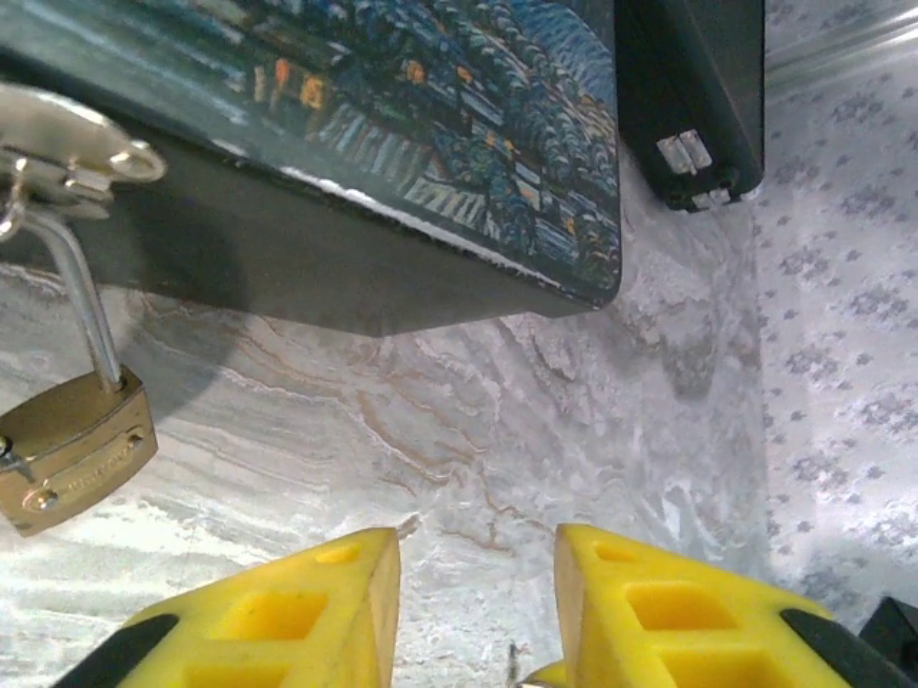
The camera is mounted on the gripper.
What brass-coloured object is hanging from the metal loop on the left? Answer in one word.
Padlock
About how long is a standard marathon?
About 42 kilometres
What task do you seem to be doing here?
Probably locking or unlocking a padlock
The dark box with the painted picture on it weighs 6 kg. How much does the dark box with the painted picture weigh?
It weighs 6 kg.
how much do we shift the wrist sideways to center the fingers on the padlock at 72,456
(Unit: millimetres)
The left/right displacement of the padlock at 72,456 relative to the tool tip is 75 mm left.
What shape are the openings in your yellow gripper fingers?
They are roughly rectangular with rounded corners.
